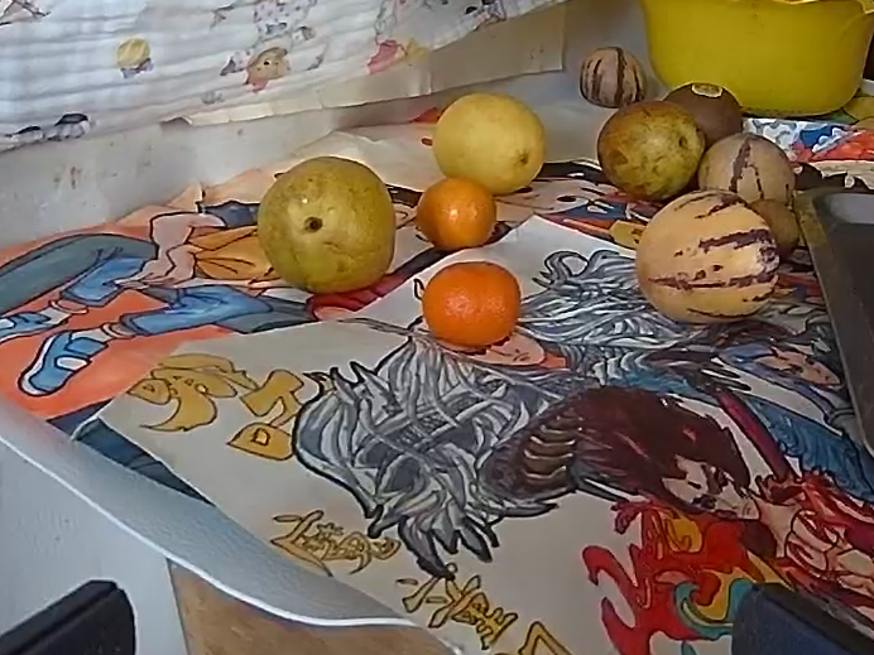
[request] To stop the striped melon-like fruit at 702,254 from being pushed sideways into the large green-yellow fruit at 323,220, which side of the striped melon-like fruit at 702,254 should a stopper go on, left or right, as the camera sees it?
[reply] Left
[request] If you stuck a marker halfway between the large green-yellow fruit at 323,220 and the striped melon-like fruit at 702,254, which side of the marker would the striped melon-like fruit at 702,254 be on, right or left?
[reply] Right
